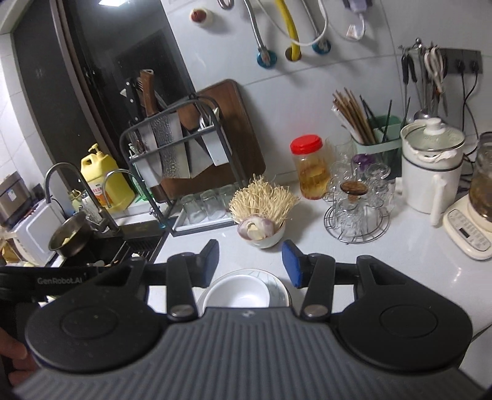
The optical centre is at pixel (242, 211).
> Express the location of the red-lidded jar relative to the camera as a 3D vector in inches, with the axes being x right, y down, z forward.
(6.1, -4.4, 23.3)
